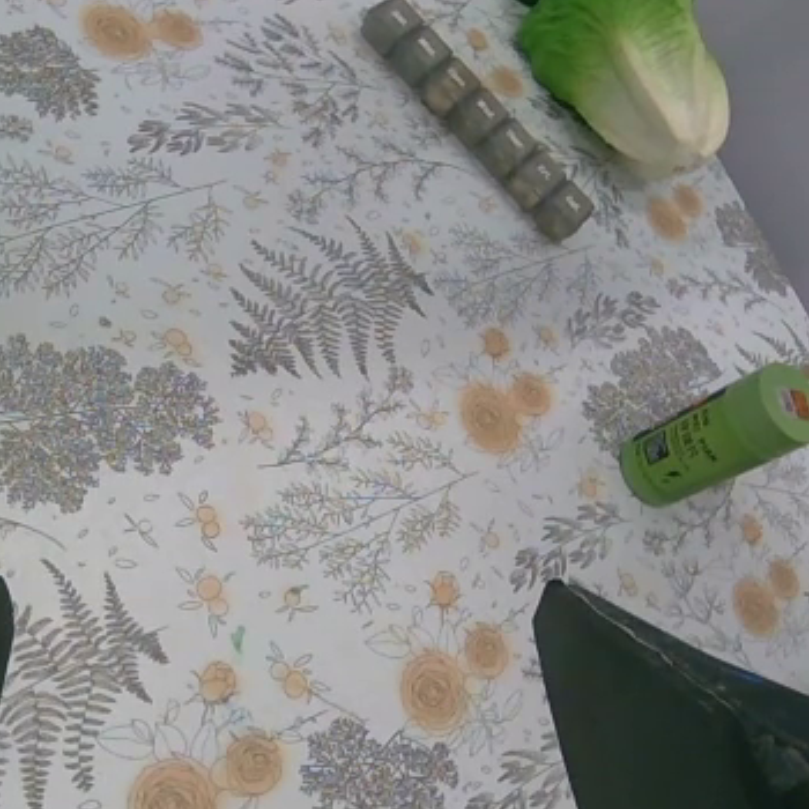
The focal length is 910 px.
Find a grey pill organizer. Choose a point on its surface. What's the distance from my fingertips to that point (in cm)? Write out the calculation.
Where the fingertips would meet: pixel (273, 603), depth ≈ 14.9 cm
Grey pill organizer: pixel (396, 28), depth ≈ 59.9 cm
Forward = object depth − fingertip depth = 59.9 − 14.9 = 45.0 cm
Right of the fingertips ≈ 7.7 cm
Down from the fingertips ≈ -32.7 cm
Straight-line distance = √(forward² + right² + down²) = √(45.0² + 7.7² + (-32.7)²) = 56.2 cm
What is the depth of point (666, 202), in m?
0.70
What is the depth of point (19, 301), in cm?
43.6
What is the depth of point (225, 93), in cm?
54.1
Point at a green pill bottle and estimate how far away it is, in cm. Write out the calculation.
Location: (759, 417)
Edges: (709, 396), (743, 472)
Size in the image = √((743 − 709)² + (472 − 396)²) = 83 px
True size ≈ 4.7 cm
Depth = focal length × true size ÷ size in the image = 910 × 4.7 ÷ 83 = 51.5 cm
